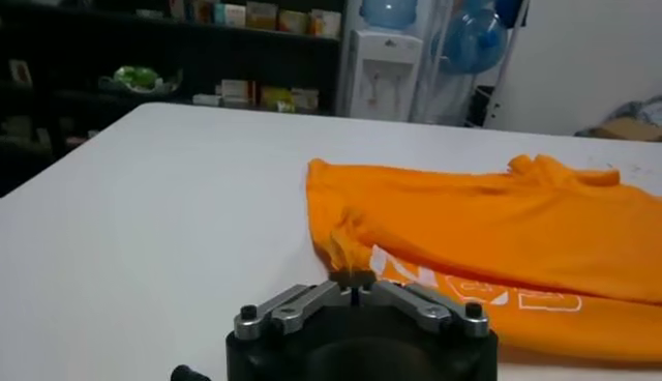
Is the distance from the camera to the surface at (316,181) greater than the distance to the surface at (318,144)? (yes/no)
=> no
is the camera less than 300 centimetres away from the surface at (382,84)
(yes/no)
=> yes
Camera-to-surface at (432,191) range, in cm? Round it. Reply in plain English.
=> The surface at (432,191) lies at roughly 44 centimetres from the camera.
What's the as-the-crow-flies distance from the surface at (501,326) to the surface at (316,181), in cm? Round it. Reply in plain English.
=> distance from the surface at (501,326) to the surface at (316,181) is roughly 26 centimetres
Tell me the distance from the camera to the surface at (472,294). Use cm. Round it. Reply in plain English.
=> Judging by eye, the surface at (472,294) is 29 centimetres from the camera.
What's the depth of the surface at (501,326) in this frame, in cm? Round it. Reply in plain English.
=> The z-distance from the camera to the surface at (501,326) is 25 centimetres.
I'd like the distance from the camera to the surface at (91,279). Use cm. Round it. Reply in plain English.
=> From where the picture was taken, the surface at (91,279) is about 27 centimetres away.
